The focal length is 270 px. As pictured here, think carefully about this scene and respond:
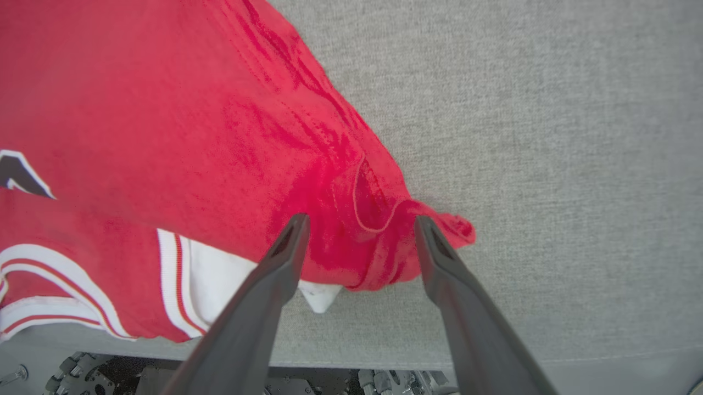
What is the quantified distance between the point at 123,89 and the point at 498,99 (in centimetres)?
19.0

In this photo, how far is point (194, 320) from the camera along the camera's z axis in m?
0.15

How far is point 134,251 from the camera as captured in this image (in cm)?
14.9

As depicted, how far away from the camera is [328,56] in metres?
0.13

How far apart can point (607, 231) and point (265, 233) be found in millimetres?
159

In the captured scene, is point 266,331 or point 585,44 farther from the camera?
point 585,44

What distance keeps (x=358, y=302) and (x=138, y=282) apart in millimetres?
127

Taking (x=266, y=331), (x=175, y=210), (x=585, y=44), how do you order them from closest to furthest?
(x=266, y=331) < (x=585, y=44) < (x=175, y=210)

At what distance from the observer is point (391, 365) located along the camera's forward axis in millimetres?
144

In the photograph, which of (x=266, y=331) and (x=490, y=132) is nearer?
(x=266, y=331)

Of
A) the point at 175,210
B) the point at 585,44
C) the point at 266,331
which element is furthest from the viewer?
the point at 175,210

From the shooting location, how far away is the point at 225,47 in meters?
0.13

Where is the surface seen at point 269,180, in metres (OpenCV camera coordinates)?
(-0.040, -0.008, 0.133)

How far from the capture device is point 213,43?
0.423ft

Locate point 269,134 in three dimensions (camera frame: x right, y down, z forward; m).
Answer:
(-0.039, -0.030, 0.130)

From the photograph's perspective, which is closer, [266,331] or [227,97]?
[266,331]

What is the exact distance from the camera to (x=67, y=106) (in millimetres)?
144

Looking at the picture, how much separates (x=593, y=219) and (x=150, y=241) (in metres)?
0.22

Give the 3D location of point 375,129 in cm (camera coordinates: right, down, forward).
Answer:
(1.2, -3.2, 12.7)

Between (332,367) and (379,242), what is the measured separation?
90 millimetres

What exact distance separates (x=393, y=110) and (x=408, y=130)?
0.46 inches

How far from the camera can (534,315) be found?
127mm

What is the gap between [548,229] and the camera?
0.396 ft
